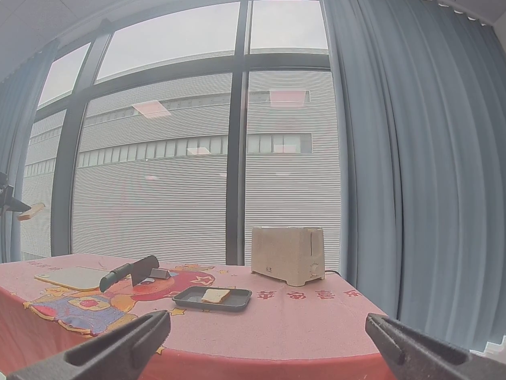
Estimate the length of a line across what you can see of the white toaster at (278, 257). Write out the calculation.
Physical span ≈ 23.7 cm
Endpoints: (251, 257), (324, 257)
Span in the image = 324 - 251 = 73 px
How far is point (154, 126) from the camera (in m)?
1.274
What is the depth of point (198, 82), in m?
1.257
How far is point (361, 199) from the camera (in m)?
0.935
